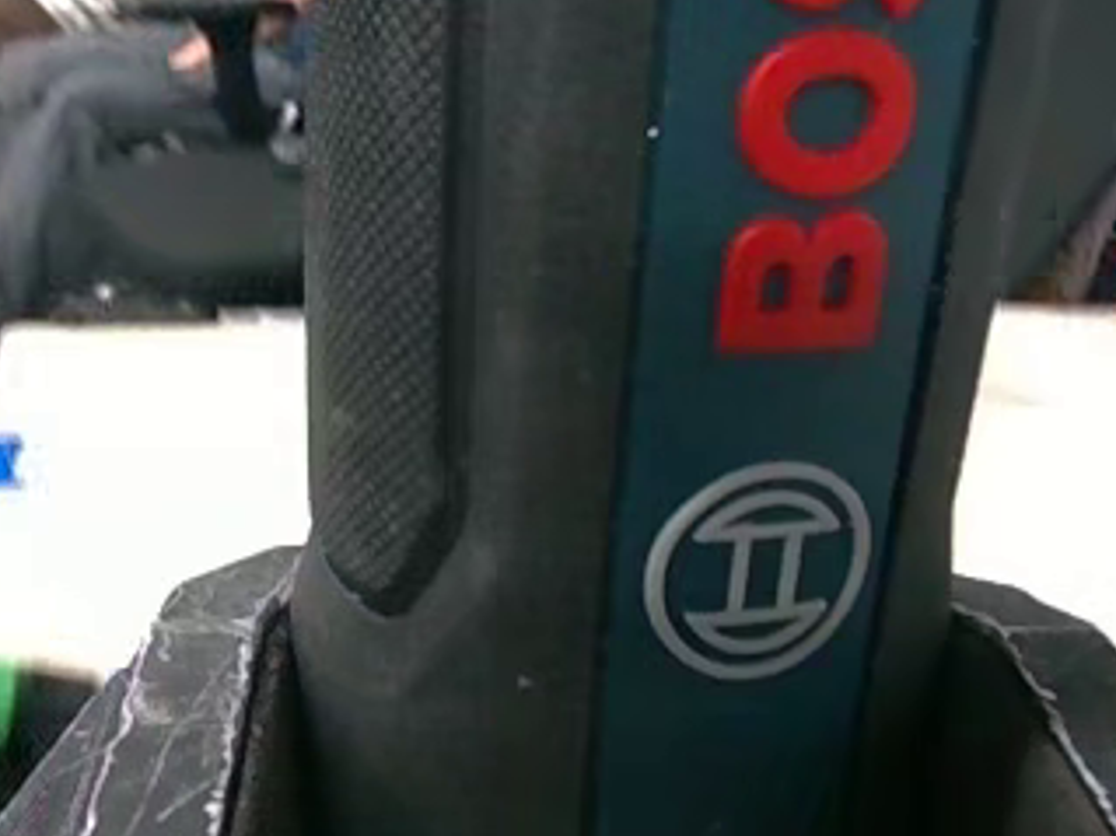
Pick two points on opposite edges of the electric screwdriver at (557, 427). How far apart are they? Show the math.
Real size ≈ 3.2 cm
Endpoints: (314, 422), (964, 438)
Size in the image = sqrt((964 - 314)^2 + (438 - 422)^2) = 650 px
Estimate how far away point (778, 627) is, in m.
0.066
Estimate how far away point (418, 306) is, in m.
0.062
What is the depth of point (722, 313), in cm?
6.0
